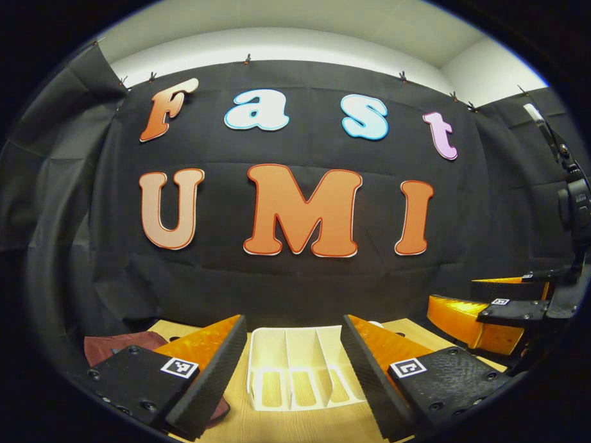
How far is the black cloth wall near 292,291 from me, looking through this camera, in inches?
Around 27.3 inches.
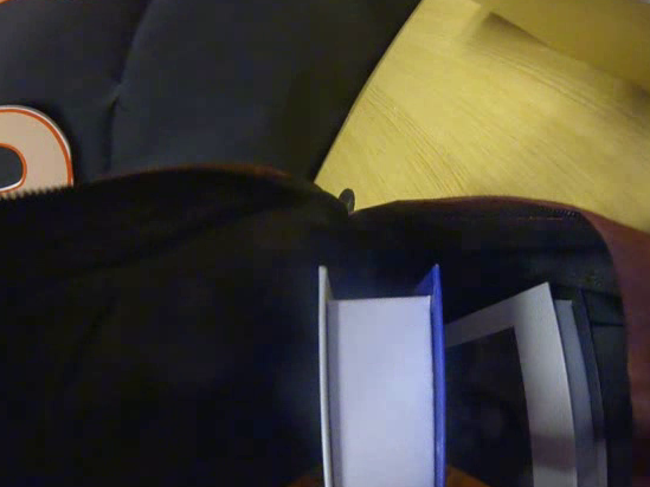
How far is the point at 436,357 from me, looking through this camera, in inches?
Around 3.7 inches.
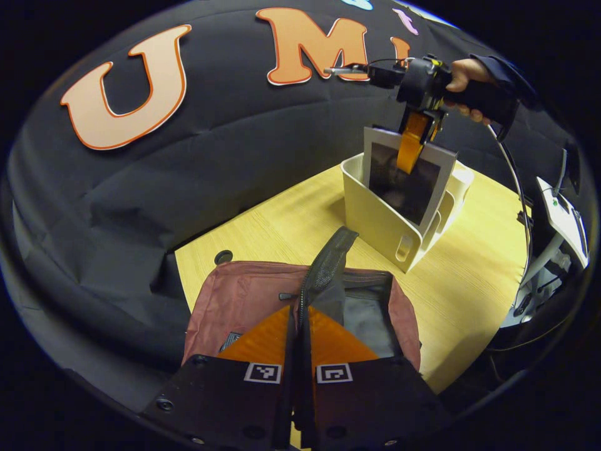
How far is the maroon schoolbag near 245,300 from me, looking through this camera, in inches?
Around 12.2 inches.
